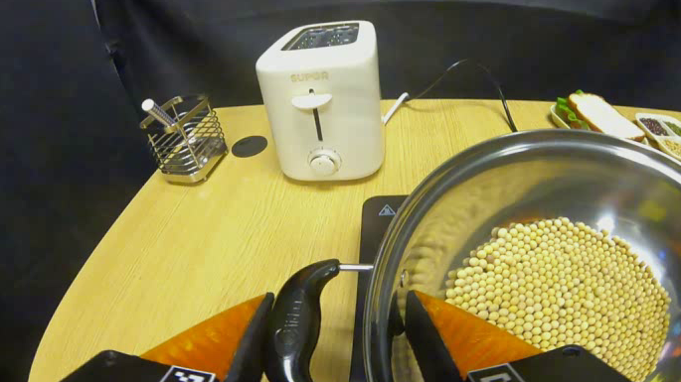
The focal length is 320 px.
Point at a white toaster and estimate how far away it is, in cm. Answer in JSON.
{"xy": [319, 64], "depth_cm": 26.4}
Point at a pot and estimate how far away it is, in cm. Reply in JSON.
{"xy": [589, 177], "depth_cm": 19.5}
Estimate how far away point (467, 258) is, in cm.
19.5
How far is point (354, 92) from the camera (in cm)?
28.1
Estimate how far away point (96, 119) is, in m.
0.460
